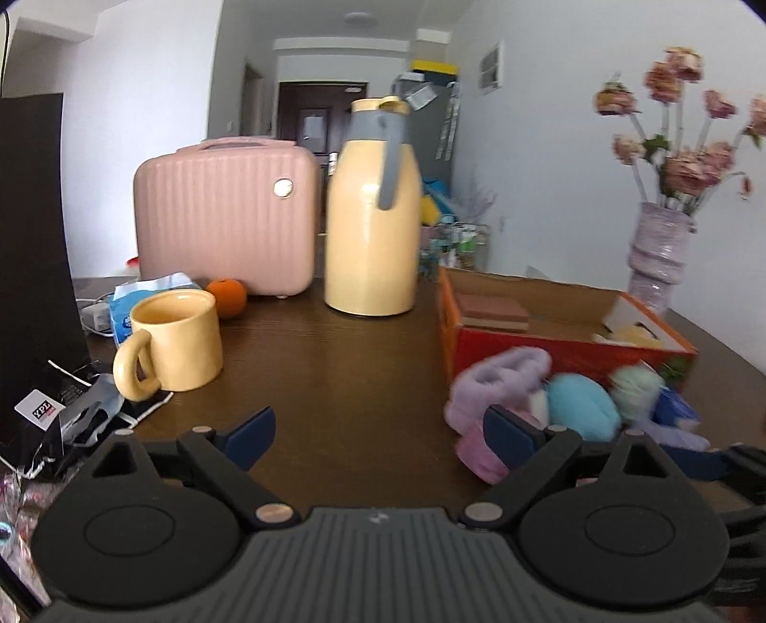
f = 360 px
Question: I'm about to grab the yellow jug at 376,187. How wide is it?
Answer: 128 mm

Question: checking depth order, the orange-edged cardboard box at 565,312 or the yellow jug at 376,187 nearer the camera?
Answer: the yellow jug

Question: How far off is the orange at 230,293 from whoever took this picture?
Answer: 458 mm

